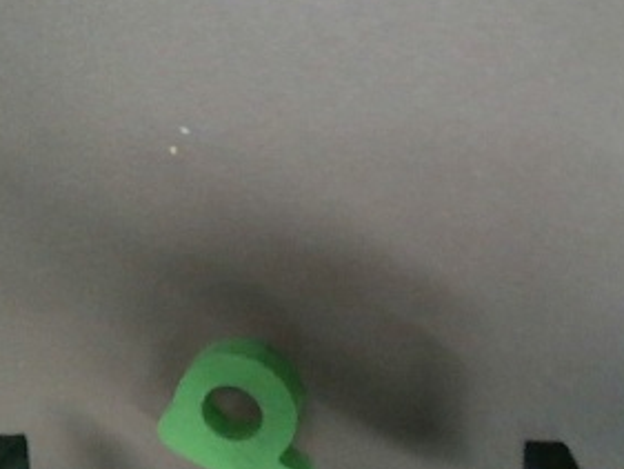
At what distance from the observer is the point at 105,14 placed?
160mm

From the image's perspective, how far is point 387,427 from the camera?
0.567 feet

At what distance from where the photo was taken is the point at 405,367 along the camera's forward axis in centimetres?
17.0

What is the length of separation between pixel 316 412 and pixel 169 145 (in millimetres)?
60

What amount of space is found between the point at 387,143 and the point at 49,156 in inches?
2.57

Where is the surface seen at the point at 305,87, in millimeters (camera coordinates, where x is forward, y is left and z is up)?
(160, 1, 28)

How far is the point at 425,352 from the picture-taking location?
16.9 centimetres

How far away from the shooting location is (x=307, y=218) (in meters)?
0.17

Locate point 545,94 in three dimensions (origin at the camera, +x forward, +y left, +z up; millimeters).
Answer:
(156, -43, 26)

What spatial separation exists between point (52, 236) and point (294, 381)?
55 mm

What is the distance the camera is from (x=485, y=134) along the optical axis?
159 millimetres

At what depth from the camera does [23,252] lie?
17.2 cm

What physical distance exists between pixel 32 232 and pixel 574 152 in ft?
0.35

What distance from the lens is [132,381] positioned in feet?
0.58

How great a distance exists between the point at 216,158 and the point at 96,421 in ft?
0.19

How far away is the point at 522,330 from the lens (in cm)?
16.6

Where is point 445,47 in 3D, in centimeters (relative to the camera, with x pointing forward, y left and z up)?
(15.6, -2.5, 3.5)
